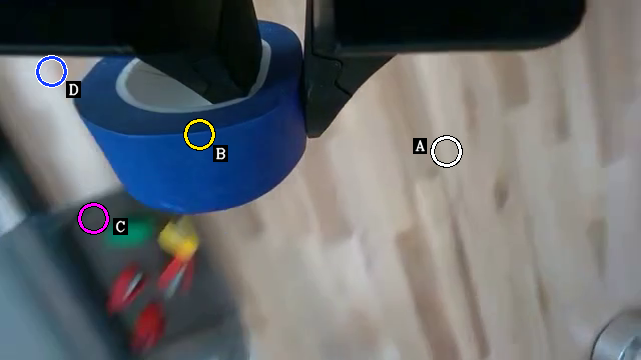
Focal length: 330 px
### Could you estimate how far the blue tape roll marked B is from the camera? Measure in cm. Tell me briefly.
Roughly 7.2cm.

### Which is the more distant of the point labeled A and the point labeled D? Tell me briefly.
Probably the point labeled A.

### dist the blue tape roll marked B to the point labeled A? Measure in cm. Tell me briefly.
Approximately 36.2cm.

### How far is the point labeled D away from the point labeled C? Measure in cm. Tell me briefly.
Straight line: 14.3cm.

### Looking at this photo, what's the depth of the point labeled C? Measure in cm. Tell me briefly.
Roughly 32.1cm.

